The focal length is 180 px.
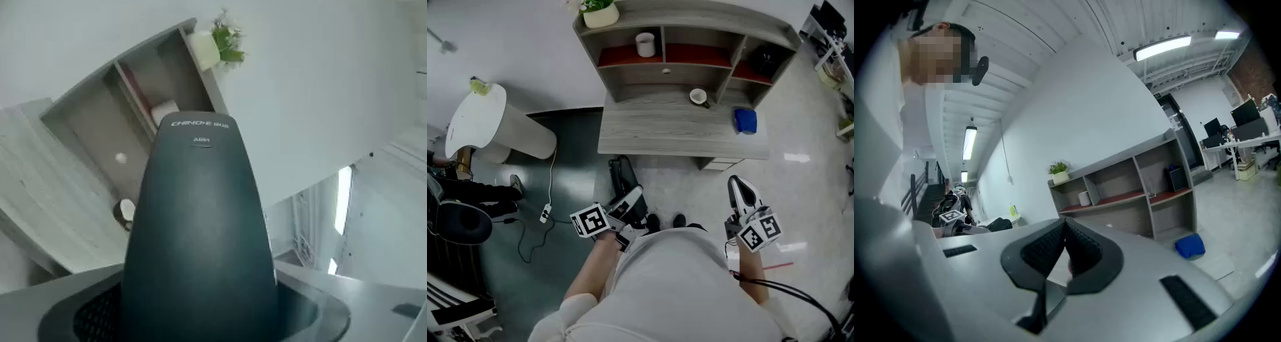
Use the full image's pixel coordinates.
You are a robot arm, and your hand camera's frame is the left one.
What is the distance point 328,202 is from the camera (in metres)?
2.866

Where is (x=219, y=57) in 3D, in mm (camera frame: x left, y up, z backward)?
(-25, 366, -515)

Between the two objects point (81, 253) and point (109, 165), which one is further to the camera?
point (109, 165)

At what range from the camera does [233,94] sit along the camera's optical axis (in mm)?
679

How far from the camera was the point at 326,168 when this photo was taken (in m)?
0.984

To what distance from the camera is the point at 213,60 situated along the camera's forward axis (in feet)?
1.704

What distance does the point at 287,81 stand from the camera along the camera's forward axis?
0.699 m

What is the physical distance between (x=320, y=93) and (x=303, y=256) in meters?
5.222

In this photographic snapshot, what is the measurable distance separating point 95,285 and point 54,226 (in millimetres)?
499

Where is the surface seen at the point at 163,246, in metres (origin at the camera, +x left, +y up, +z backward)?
(0.023, -0.036, -0.079)

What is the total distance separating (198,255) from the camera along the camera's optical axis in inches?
3.06

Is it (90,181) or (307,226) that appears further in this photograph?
(307,226)

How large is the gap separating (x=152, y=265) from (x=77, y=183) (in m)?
0.648

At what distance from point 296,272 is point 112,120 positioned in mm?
751

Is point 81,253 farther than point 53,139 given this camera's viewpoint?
No

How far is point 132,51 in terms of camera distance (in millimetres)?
432

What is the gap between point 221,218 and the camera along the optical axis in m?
0.091
